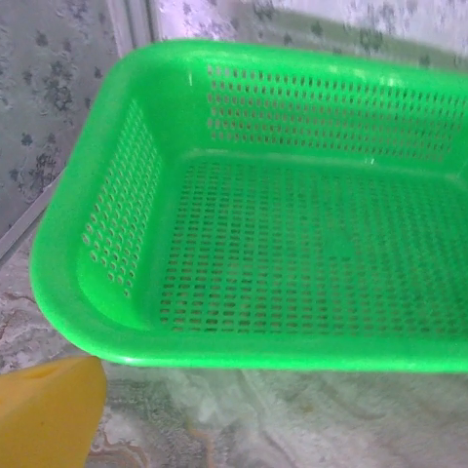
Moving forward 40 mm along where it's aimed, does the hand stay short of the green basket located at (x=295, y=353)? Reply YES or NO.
YES
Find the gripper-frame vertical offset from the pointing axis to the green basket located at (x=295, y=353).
down: 56 mm
